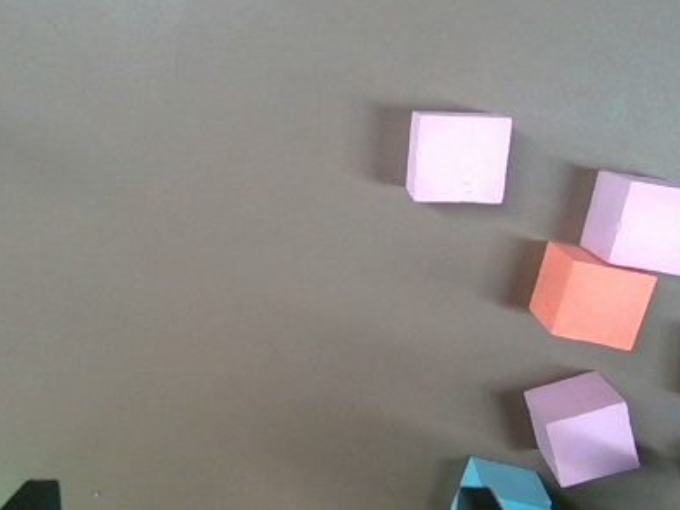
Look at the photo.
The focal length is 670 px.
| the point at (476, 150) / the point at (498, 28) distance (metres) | 0.108 |
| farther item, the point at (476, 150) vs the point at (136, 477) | point at (136, 477) |
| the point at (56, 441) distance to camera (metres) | 0.596 |
